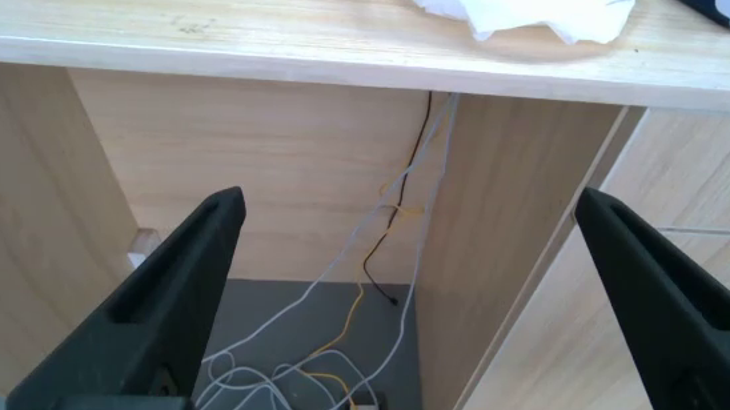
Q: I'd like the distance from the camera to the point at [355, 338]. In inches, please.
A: 46.8
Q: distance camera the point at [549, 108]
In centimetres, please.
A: 48.0
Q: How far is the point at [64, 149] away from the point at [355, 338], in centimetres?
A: 78.7
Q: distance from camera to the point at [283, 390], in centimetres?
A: 109.6
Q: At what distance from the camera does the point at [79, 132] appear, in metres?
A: 0.895
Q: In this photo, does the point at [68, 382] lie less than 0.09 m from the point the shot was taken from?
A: yes
